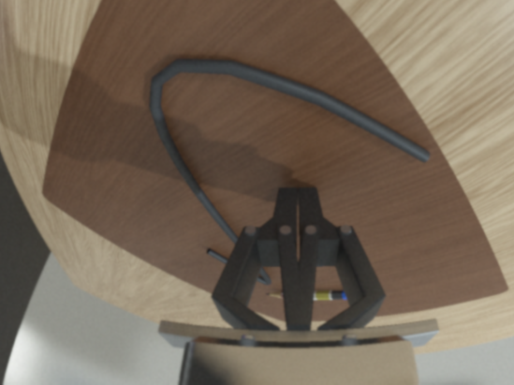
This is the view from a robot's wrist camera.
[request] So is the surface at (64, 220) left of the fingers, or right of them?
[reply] Left.
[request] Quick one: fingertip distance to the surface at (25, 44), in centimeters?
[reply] ~17.4 cm.
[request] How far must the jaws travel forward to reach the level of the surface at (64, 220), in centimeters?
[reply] ~7.3 cm.
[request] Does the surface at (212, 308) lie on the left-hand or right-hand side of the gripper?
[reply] Left.
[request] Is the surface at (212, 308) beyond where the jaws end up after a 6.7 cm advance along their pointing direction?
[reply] Yes.
